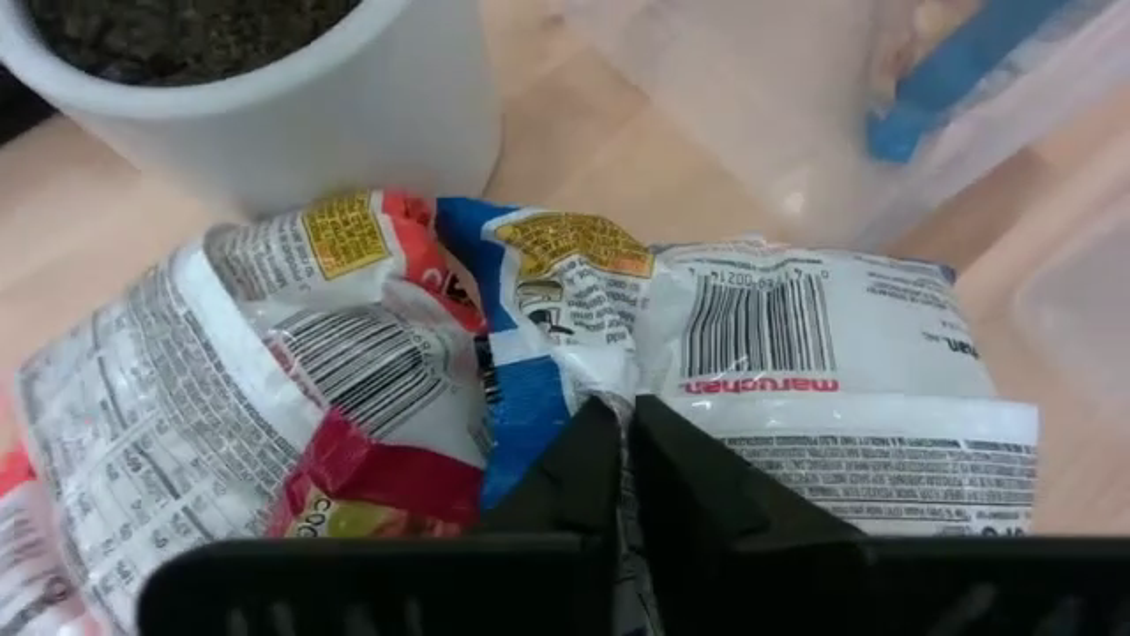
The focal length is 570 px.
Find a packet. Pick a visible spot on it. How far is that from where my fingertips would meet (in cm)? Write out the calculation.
Where the fingertips would meet: at (623, 421), depth ≈ 11.0 cm
Packet: at (292, 320), depth ≈ 10.6 cm
Forward = object depth − fingertip depth = 10.6 − 11.0 = -0.4 cm
Right of the fingertips ≈ -6.2 cm
Down from the fingertips ≈ -1.9 cm
Straight-line distance = √(forward² + right² + down²) = √((-0.4)² + (-6.2)² + (-1.9)²) = 6.5 cm
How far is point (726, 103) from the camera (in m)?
0.173
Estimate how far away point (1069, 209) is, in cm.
15.3
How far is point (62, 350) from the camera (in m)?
0.115
